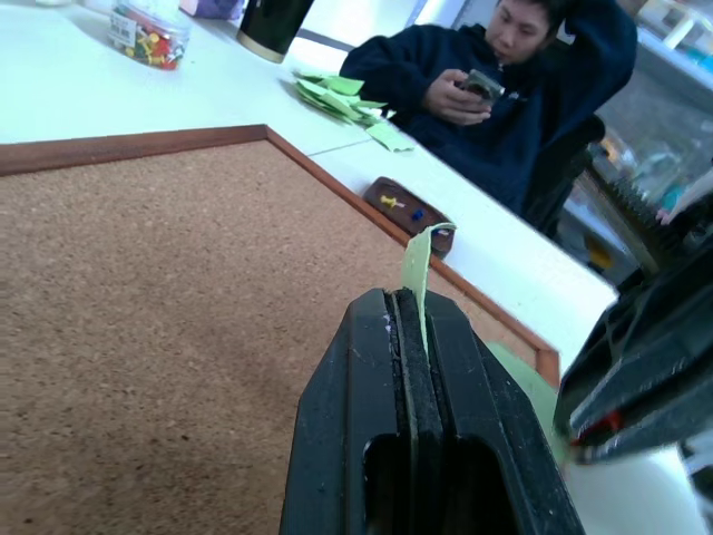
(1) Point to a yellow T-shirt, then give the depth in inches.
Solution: not in the image
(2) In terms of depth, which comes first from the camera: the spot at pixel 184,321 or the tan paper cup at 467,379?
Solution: not found
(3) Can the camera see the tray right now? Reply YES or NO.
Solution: YES
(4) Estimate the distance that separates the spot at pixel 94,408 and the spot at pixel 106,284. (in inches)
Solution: 2.1
